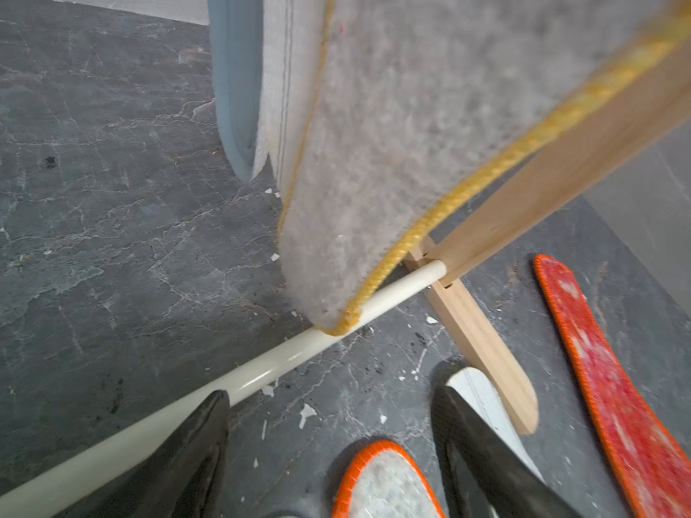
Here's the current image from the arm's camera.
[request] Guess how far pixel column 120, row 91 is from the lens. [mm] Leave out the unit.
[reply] 204
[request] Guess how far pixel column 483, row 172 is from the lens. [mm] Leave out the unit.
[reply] 66
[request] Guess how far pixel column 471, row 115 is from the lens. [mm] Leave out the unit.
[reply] 61
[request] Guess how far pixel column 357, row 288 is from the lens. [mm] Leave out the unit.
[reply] 109
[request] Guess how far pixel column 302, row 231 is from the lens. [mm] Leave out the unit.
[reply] 124
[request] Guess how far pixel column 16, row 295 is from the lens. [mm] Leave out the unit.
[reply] 128
